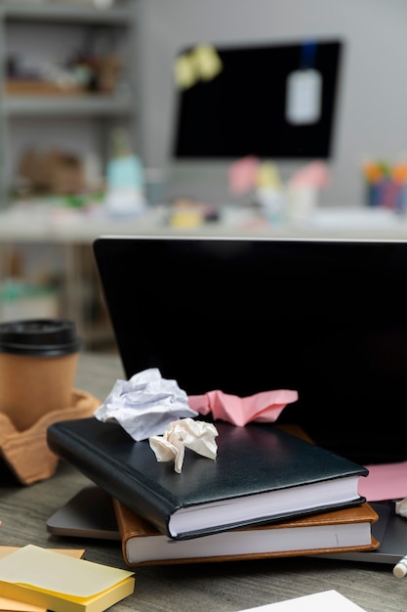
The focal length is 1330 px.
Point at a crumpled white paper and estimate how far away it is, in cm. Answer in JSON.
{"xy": [144, 404], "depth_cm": 95.6}
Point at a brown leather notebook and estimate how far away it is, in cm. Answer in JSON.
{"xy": [248, 539], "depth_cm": 87.1}
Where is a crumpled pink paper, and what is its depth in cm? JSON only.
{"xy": [243, 406], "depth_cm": 99.7}
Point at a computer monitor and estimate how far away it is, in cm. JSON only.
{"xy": [254, 113], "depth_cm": 347.9}
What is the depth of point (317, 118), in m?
3.34
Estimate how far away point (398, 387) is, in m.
1.00
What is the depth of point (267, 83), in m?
3.44
